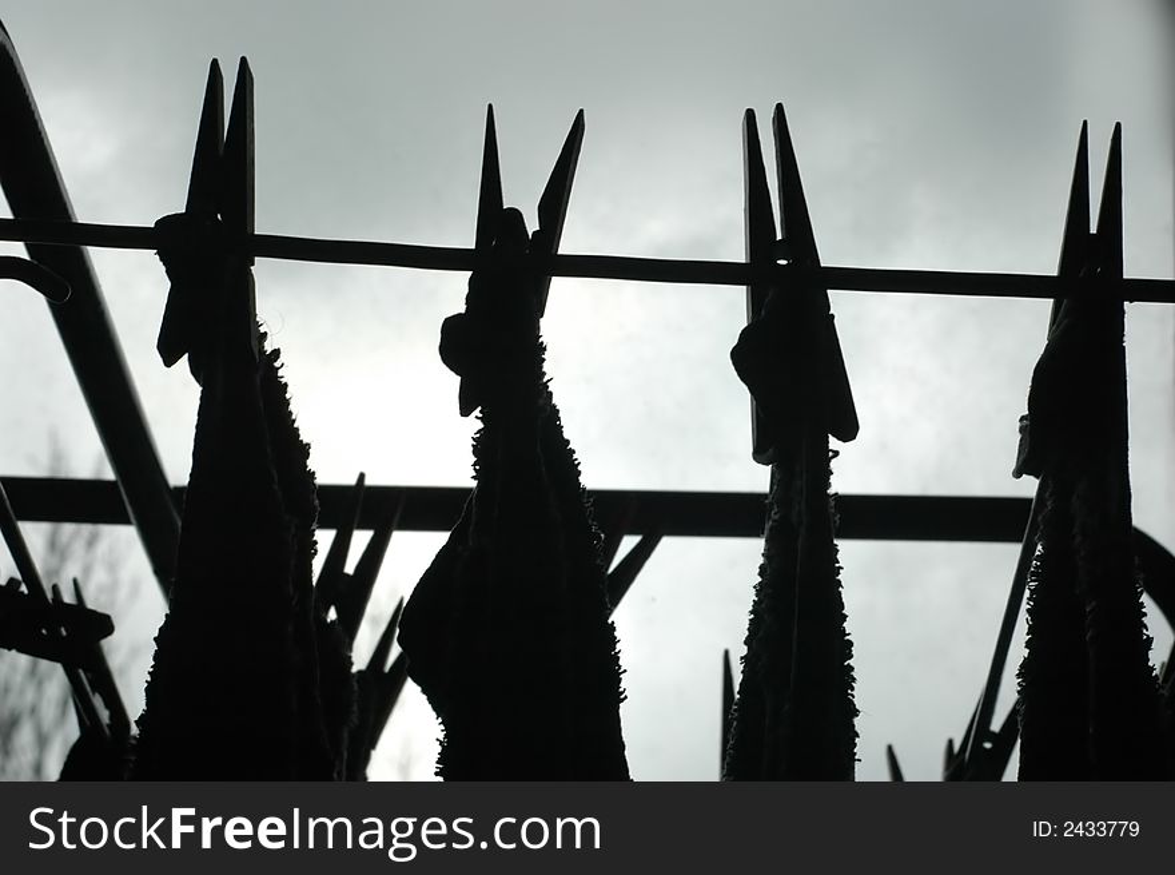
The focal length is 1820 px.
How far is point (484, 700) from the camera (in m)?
0.36
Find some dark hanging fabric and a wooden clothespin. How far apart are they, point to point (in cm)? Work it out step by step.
Dark hanging fabric: pixel (516, 567), depth ≈ 36.2 cm
Wooden clothespin: pixel (787, 307), depth ≈ 38.3 cm
Gap in the image plane ≈ 7.7 cm
Depth gap = 38.3 - 36.2 = 2.1 cm
Straight-line distance = √(gap in the image plane² + depth gap²) = √(7.7² + 2.1²) = 8.0 cm
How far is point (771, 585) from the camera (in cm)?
37.9
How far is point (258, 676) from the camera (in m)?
0.35
